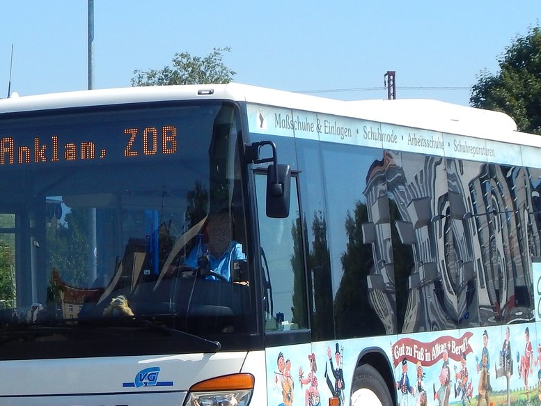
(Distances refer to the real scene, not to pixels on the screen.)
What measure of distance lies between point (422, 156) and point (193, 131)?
3530mm

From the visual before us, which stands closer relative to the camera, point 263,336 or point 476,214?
point 263,336

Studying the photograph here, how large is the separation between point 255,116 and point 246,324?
5.29ft

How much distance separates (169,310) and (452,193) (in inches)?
174

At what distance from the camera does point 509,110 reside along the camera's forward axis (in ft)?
195

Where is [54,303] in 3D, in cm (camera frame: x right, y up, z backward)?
(-160, -75, -919)

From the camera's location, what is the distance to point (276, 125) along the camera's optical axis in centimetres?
976

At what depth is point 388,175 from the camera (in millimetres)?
11376

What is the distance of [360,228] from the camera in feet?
35.2

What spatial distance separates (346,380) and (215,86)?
2.67 meters

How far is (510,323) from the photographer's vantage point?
13.2m

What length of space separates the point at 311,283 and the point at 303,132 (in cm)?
125

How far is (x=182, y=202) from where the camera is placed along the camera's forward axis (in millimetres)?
9063

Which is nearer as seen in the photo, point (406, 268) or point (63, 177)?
point (63, 177)

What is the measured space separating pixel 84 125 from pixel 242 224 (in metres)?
1.46

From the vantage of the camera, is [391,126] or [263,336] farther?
[391,126]

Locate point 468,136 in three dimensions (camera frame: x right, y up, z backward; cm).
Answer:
(207, 70, -1312)

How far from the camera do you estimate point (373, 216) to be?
35.9ft

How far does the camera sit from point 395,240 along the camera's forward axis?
11.2 m

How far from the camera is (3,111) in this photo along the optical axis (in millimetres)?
9678

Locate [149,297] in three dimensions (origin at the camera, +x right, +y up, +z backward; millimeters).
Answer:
(-877, -680, -8991)
